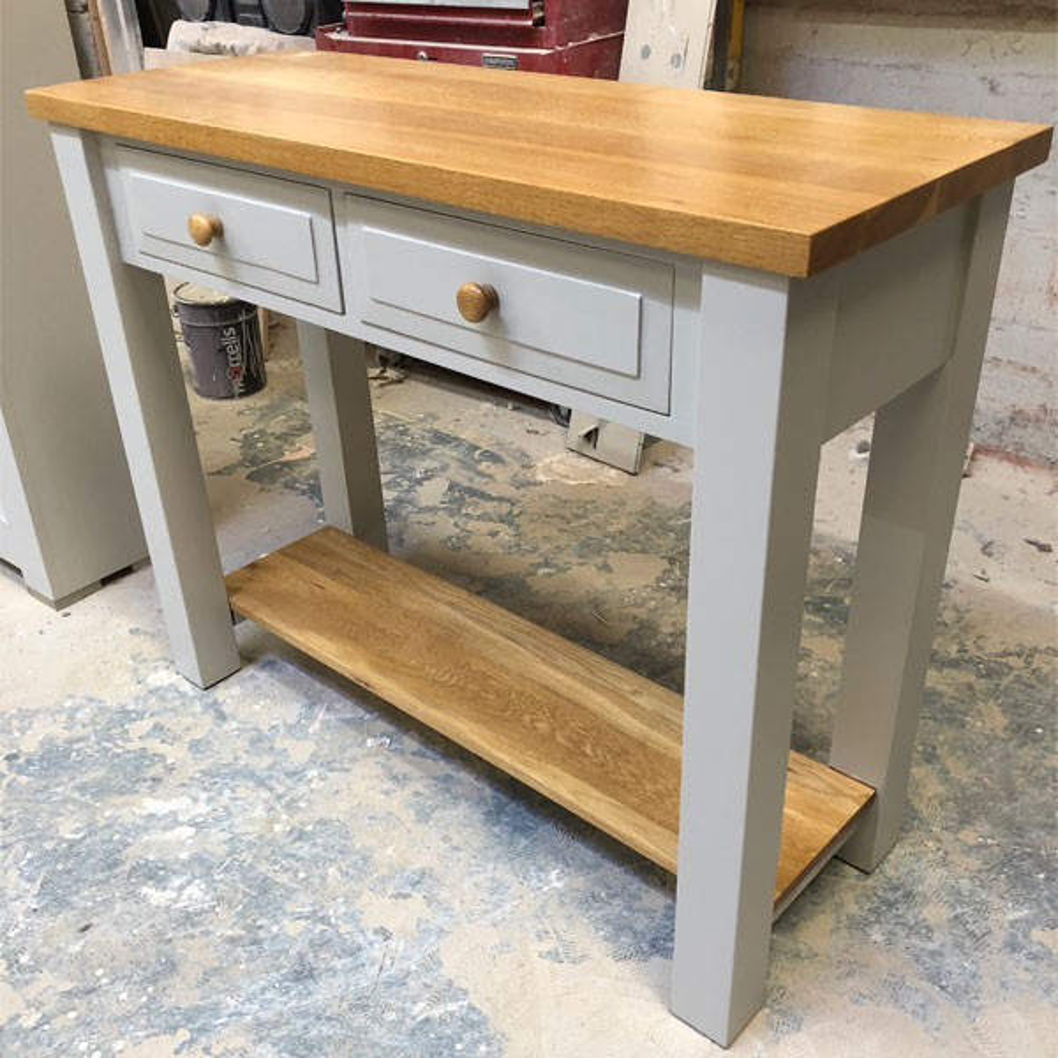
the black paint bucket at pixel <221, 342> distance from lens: 3.4 meters
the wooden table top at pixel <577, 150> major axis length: 1.0 meters
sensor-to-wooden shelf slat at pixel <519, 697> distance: 2.1 meters
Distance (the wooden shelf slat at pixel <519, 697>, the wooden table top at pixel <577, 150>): 0.7 meters
